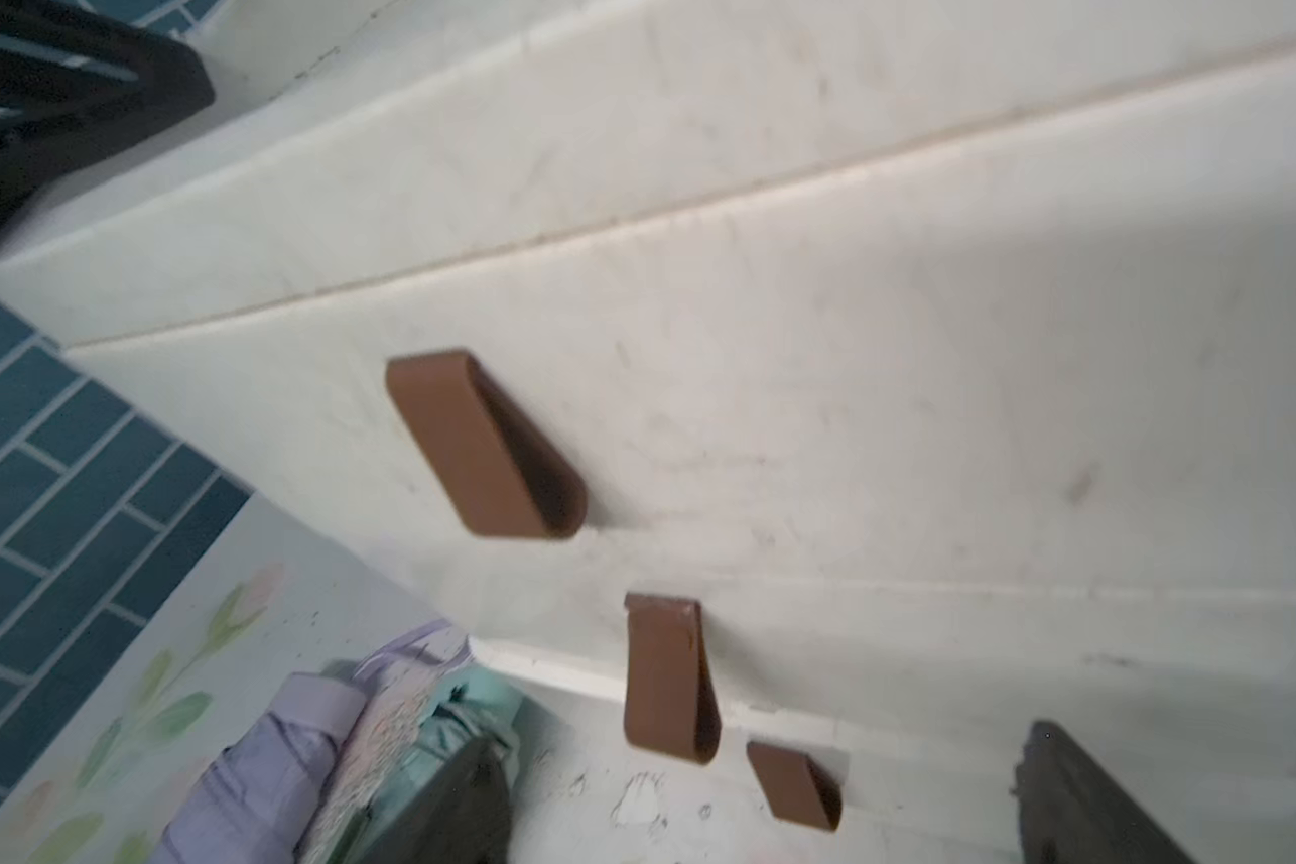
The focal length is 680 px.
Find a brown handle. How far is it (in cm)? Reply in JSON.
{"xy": [516, 493], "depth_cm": 11.2}
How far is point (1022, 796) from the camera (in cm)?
9.4
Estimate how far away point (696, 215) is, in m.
0.074
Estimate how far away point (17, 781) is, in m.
0.512
